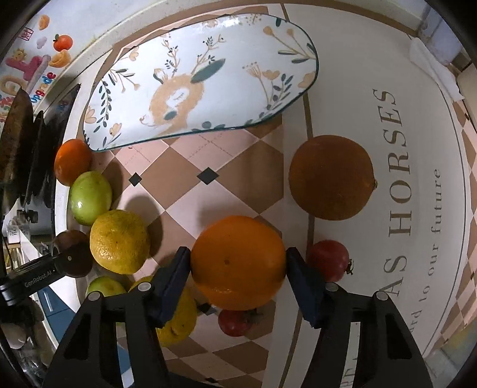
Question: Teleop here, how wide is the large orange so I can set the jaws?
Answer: Approximately 2.3 inches.

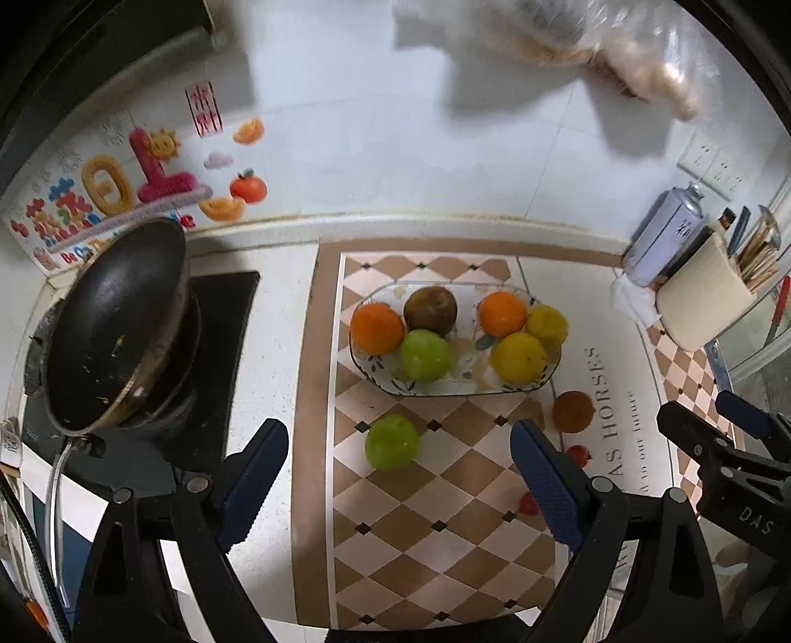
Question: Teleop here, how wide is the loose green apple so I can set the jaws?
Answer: Approximately 2.4 inches.

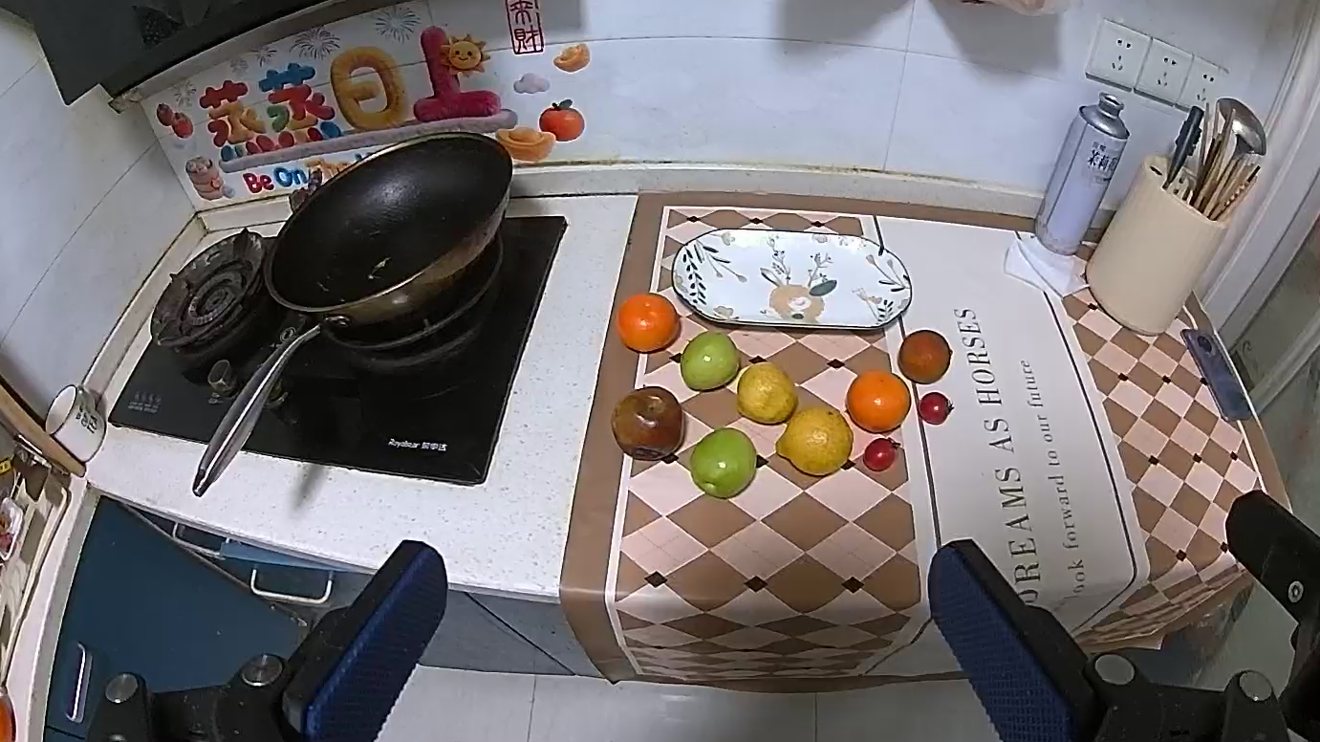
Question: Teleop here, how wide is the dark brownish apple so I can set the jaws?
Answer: Approximately 2.7 inches.

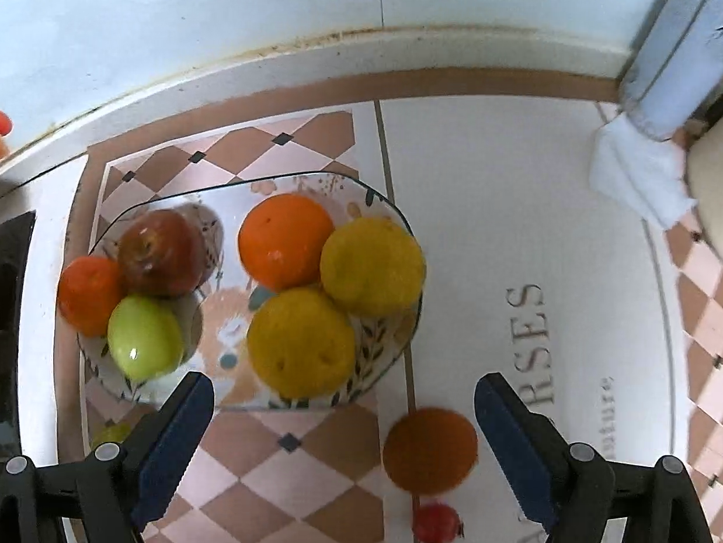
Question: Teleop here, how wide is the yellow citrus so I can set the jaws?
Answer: Approximately 2.3 inches.

